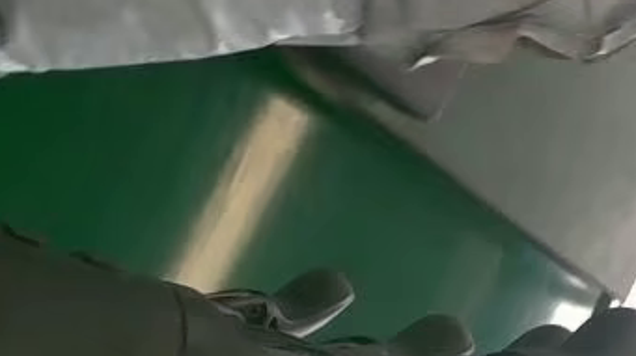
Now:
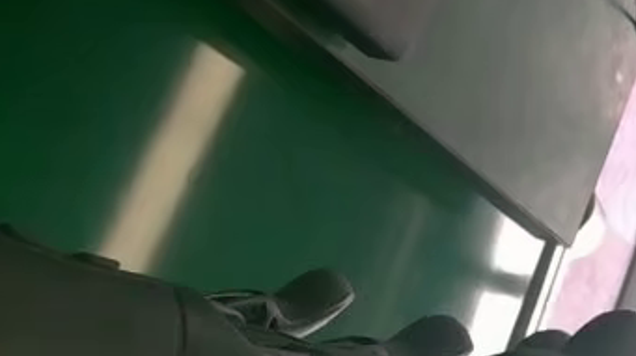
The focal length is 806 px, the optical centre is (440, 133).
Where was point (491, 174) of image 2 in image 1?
[535, 229]
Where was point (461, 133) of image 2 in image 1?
[506, 188]
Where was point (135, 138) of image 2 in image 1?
[156, 191]
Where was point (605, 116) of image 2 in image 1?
out of view
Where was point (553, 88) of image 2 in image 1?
[614, 140]
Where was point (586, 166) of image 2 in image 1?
out of view
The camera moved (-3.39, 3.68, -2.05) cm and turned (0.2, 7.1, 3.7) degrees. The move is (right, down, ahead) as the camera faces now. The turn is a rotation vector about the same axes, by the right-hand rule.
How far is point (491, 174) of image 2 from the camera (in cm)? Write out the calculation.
Same point in image 1: (535, 229)
Lens distortion: small
Without the rotation = (535, 229) rotated by (-0.2, -7.1, -3.7) degrees = (441, 228)
Shift in y = 228 - 174 = 54 px
Pixels from centre = 228 - 133 = 95 px
Depth = (focal length * move down - pixels from centre * move ahead) / shift = (806 * 3.68 - 95 * (-2.05)) / 54 = (2966.08 - (-194.75)) / 54 = 3160.83 / 54 = 58.5 cm
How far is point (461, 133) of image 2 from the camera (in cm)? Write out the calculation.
Same point in image 1: (506, 188)
Lens distortion: small
Without the rotation = (506, 188) rotated by (-0.2, -7.1, -3.7) degrees = (410, 190)
Shift in y = 190 - 133 = 57 px
Pixels from centre = 190 - 133 = 57 px
Depth = (focal length * move down - pixels from centre * move ahead) / shift = (806 * 3.68 - 57 * (-2.05)) / 57 = (2966.08 - (-116.85)) / 57 = 3082.93 / 57 = 54.1 cm
